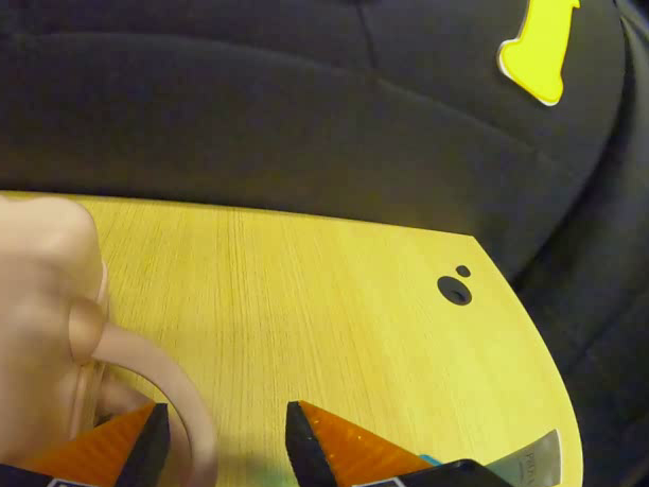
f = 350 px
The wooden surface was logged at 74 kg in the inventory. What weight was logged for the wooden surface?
The wooden surface was logged at 74 kg.
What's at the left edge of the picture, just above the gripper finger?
It's a pale pinkish-beige object with a curved handle or strap.
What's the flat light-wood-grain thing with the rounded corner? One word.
Table
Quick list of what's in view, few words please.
Table, pinkish object with handle, yellow shape, tube, dark upholstery, gripper fingers
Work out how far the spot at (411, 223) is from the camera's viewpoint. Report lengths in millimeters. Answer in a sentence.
I'd estimate 493mm.
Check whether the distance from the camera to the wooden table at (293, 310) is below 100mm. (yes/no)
No
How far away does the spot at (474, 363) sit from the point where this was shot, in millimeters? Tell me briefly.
Close to 344mm.
